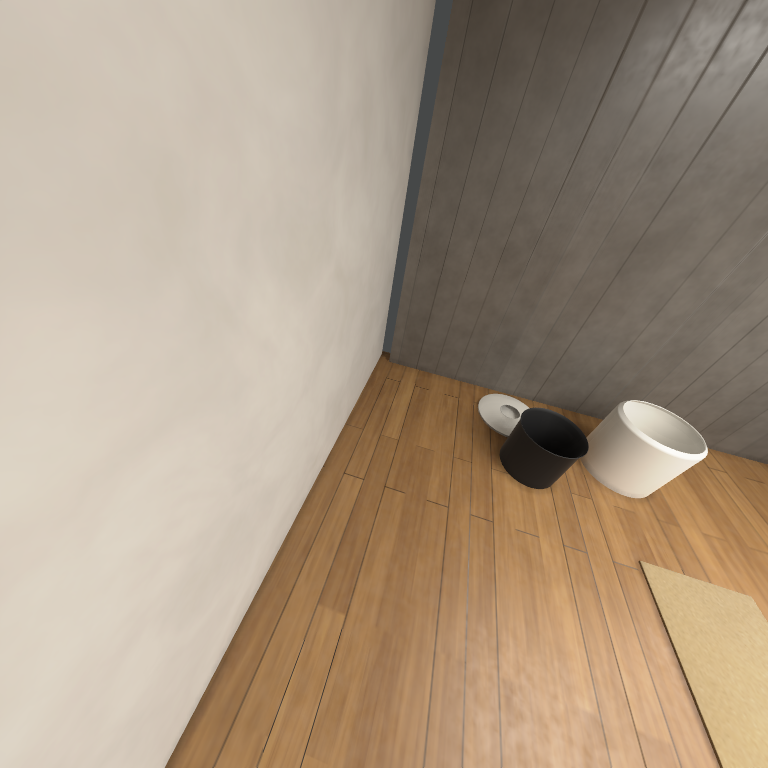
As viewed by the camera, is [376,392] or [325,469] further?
[376,392]

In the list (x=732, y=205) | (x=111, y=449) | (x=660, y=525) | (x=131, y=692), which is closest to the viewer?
(x=111, y=449)

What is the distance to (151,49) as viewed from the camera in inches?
13.63

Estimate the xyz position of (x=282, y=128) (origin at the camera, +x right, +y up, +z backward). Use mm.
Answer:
(-220, 554, -600)

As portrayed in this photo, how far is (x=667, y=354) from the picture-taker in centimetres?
196.1

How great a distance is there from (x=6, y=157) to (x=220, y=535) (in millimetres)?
858

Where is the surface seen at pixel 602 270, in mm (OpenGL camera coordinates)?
(1395, 725, -1767)

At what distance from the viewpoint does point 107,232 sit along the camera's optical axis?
1.160 ft

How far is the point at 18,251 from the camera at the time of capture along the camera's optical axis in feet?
0.939

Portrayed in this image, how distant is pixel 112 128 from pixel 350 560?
5.098ft

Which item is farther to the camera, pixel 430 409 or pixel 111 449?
pixel 430 409

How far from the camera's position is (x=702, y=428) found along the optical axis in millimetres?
2219

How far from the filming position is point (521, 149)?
1533mm

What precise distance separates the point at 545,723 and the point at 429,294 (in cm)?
227.3

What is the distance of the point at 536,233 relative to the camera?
1.743 m

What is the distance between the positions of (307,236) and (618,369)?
242.1 cm

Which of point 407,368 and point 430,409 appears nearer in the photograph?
point 430,409

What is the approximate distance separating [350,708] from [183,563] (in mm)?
876

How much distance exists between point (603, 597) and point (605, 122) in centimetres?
237.5

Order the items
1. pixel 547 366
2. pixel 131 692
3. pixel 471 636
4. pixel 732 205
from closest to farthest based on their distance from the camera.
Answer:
pixel 131 692 < pixel 471 636 < pixel 732 205 < pixel 547 366

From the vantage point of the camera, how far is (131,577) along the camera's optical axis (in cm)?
53.8

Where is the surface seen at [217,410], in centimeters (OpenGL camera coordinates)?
(-38.8, -6.2, -64.5)

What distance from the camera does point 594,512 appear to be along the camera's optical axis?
171.8 centimetres
